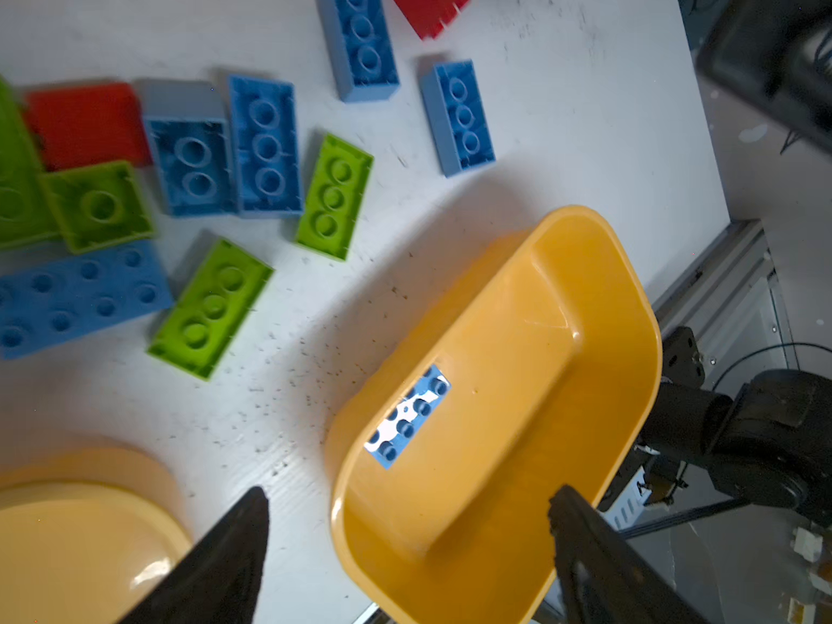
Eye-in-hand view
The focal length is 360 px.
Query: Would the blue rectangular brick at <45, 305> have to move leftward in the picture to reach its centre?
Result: no
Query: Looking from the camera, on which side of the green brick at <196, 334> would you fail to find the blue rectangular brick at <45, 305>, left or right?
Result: right
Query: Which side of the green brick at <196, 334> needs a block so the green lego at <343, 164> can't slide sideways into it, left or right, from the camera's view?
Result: right
